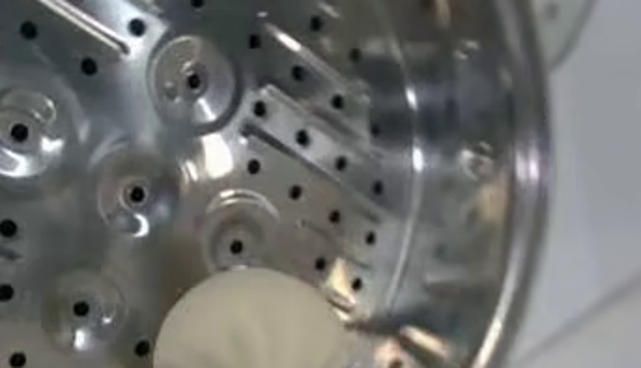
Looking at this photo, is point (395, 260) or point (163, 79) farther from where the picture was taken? point (395, 260)
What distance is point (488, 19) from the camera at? around 255 mm
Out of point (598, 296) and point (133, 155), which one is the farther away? point (598, 296)
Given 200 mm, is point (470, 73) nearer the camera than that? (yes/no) no
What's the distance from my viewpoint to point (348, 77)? around 292 mm
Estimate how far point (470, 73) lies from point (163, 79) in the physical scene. around 127 mm
